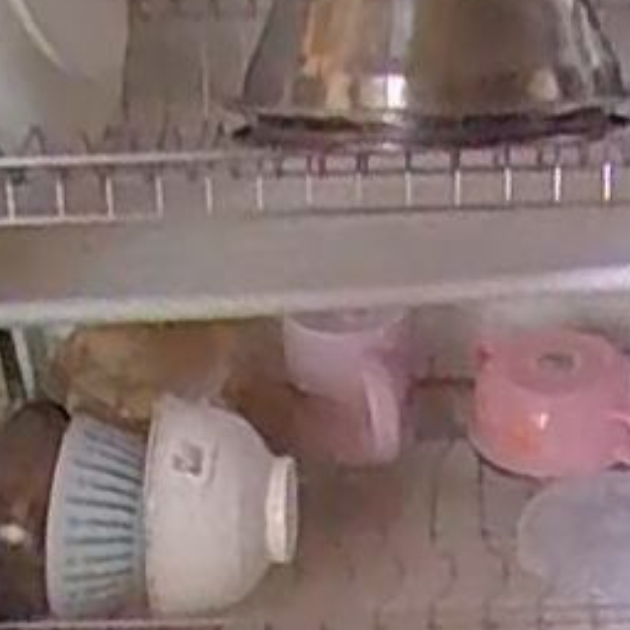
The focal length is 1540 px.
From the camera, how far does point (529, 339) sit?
947 millimetres

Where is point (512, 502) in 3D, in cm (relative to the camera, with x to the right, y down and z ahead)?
(11.4, 10.8, 88.2)

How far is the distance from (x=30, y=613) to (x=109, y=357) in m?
0.18

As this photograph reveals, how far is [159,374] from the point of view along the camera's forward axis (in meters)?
0.93

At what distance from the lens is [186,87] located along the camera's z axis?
0.86 meters

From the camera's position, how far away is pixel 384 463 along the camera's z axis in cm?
90.9

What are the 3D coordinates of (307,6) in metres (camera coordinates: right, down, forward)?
(-0.003, -0.139, 0.719)

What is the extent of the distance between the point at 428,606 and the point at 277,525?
3.61 inches

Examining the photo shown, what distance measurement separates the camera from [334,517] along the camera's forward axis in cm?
88.0

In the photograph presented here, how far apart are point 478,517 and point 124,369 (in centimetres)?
22.7

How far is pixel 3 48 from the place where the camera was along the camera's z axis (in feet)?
2.38

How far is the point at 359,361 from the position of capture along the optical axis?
902mm

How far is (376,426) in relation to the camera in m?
0.90

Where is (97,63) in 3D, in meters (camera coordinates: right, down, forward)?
(-0.103, -0.119, 0.763)

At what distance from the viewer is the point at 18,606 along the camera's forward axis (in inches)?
31.66
